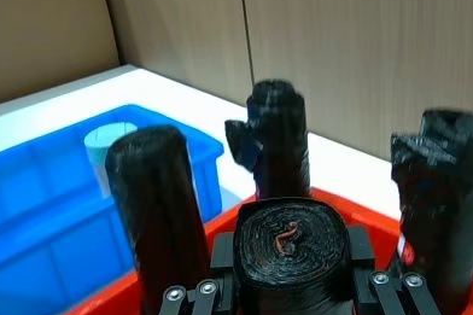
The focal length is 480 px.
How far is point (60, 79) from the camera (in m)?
0.885
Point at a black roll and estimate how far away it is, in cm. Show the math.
Position in the image: (291, 243)
Endpoints: (238, 277), (348, 268)
Apparent span = sqrt((348 - 238)^2 + (277 - 268)^2) = 110 px
Physical span ≈ 3.3 cm
Depth = focal length * physical span / apparent span = 480 * 3.3 / 110 = 14.4 cm
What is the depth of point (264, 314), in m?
0.142
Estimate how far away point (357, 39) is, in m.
0.504
